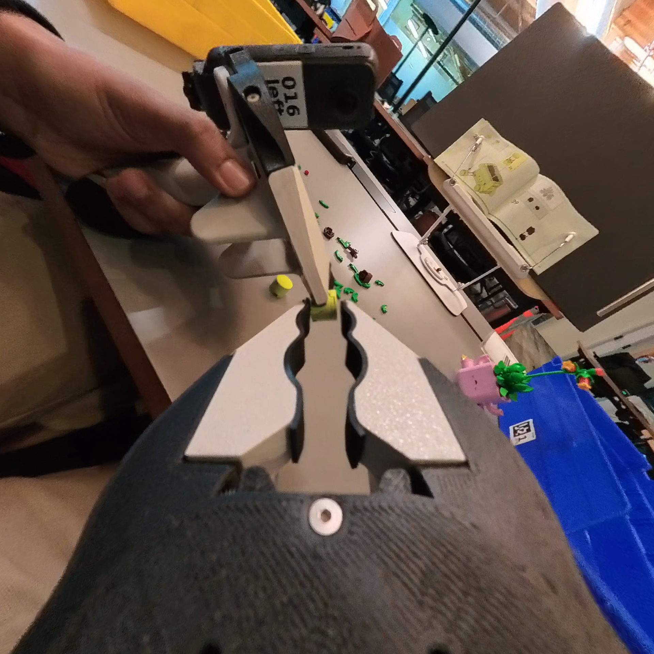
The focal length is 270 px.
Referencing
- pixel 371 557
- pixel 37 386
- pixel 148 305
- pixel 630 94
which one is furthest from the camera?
pixel 630 94

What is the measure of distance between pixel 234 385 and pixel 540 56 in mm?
710

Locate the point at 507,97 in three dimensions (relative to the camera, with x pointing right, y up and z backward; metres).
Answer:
(0.308, 0.392, -0.468)

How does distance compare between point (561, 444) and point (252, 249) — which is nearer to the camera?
point (252, 249)

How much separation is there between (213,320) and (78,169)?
0.107m

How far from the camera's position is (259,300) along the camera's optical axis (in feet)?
0.731

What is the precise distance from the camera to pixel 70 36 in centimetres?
24.8

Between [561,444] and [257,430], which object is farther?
[561,444]

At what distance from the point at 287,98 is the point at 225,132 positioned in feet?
0.168

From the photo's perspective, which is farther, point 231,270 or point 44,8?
point 44,8

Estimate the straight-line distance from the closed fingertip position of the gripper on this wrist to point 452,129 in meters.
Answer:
0.526

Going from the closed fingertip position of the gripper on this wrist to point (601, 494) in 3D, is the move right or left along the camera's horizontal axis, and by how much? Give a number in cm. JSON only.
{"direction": "right", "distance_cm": 22.1}

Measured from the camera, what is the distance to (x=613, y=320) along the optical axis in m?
4.978

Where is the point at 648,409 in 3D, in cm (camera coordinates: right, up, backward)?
(422.6, -109.2, -361.2)

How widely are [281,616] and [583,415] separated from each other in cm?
38.6

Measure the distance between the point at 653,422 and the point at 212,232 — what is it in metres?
5.529

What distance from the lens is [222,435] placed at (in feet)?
0.224

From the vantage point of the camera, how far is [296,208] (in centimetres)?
12.6

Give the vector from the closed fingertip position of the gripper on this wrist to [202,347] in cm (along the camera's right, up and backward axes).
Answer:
(-7.7, -2.7, -1.6)

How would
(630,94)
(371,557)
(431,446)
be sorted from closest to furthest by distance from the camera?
(371,557), (431,446), (630,94)

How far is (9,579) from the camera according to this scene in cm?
11.1

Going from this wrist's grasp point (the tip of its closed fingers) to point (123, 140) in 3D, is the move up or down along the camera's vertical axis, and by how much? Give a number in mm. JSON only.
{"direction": "up", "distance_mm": 79}

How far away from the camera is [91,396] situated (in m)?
0.247

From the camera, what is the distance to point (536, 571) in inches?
1.84

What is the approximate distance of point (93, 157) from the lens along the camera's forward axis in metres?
0.148

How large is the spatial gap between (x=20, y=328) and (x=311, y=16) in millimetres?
2680

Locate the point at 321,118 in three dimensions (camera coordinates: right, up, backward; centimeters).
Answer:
(-0.4, 15.2, -20.0)
